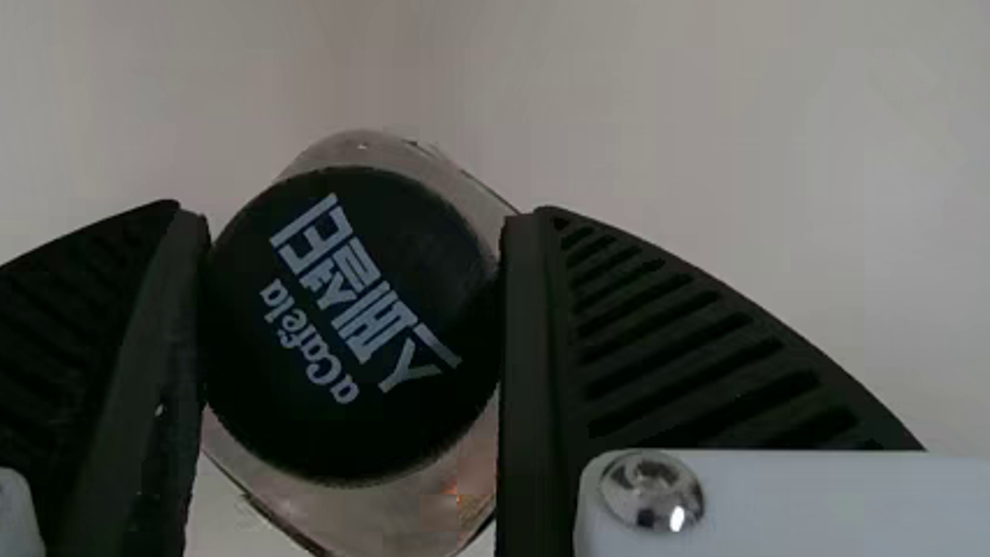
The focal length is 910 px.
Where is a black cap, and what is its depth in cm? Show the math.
Pixel: (351, 335)
Opposite edges: (350, 168), (350, 481)
Size in the image = 481 - 168 = 313 px
True size ≈ 3.9 cm
Depth = focal length * true size / size in the image = 910 * 3.9 / 313 = 11.3 cm
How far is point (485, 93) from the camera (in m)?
0.321
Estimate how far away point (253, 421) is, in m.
0.113
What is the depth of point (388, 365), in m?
0.110
